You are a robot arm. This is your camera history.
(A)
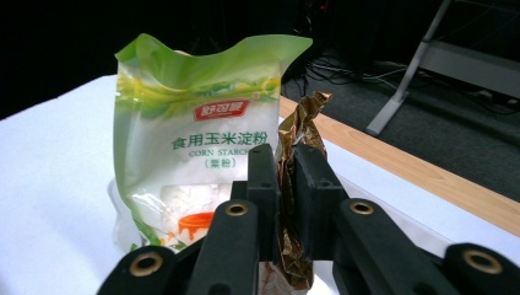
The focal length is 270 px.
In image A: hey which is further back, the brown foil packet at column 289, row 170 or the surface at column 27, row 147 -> The surface at column 27, row 147.
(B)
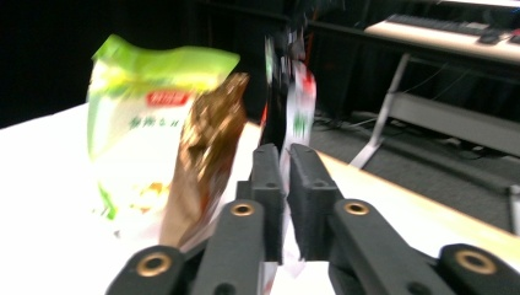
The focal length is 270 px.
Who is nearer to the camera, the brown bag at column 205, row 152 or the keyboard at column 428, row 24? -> The brown bag.
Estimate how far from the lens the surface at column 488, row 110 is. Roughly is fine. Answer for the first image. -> Approx. 1590 millimeters.
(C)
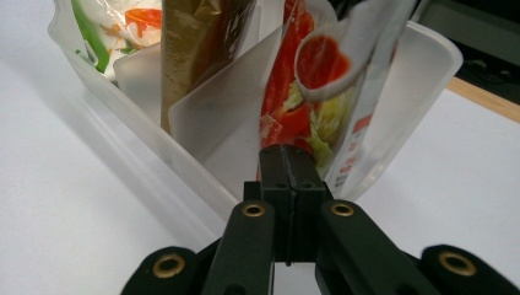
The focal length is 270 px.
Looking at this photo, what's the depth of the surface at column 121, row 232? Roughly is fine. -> Approx. 155 millimeters.
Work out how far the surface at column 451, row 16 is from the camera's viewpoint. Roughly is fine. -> Approx. 1265 millimeters.
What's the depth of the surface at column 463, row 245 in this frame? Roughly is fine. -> Approx. 174 millimeters.
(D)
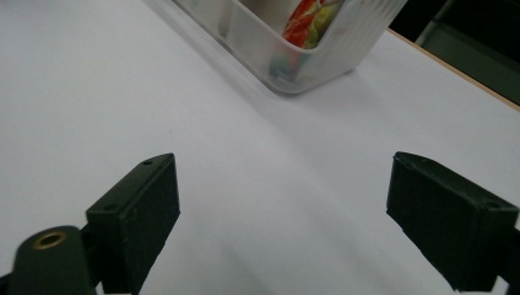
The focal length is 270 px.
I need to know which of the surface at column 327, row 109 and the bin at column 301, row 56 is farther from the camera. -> The surface at column 327, row 109.
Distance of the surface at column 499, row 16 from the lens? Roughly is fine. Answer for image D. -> Approx. 1387 millimeters.
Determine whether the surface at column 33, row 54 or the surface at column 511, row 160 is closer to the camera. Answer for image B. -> The surface at column 33, row 54.
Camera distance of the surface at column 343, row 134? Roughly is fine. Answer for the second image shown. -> Approx. 1794 millimeters.
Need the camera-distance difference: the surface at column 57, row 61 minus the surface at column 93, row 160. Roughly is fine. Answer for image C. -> Approx. 55 millimeters.
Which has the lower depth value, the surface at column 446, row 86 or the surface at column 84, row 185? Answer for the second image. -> The surface at column 84, row 185.
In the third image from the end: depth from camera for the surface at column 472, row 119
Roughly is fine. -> Approx. 1353 millimeters.
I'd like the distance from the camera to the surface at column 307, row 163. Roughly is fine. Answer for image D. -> Approx. 199 millimeters.
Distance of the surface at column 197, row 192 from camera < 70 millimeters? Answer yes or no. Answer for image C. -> No.
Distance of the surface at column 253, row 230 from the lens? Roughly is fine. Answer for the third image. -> Approx. 63 millimeters.
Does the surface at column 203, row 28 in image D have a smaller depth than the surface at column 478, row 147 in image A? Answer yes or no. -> Yes.
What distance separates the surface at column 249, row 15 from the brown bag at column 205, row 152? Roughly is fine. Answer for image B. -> Approx. 1167 millimeters.
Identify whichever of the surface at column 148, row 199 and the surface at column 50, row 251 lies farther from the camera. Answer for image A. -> The surface at column 50, row 251.
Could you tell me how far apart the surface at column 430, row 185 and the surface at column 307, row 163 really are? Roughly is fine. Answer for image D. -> Approx. 122 millimeters.
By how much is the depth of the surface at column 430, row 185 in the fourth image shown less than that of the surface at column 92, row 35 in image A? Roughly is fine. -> 981 millimeters.
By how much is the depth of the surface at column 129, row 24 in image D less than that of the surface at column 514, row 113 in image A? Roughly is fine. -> 1326 millimeters.
